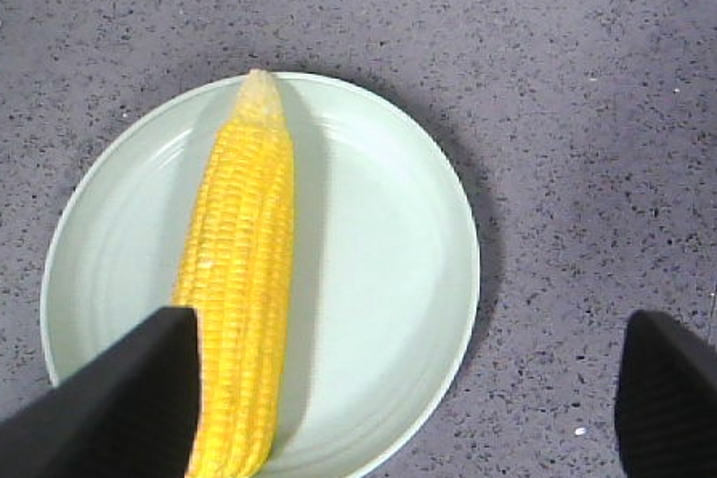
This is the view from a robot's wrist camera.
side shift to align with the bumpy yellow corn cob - Left 70 mm
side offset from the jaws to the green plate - Left 9 mm
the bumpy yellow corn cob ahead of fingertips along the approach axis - 189 mm
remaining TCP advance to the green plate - 213 mm
